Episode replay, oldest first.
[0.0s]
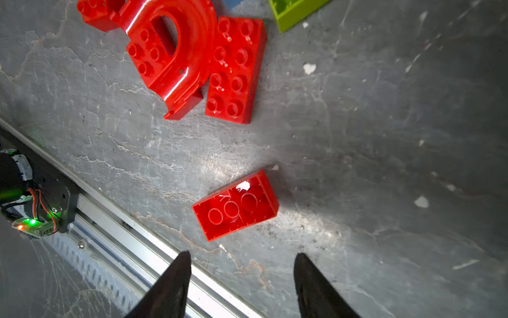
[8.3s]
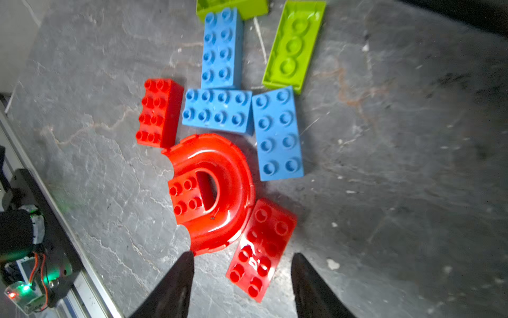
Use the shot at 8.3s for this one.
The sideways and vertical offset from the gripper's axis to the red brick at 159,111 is 8.0 cm to the left and 4.8 cm up.
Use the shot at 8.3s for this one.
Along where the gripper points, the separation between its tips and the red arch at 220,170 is 7.1 cm.
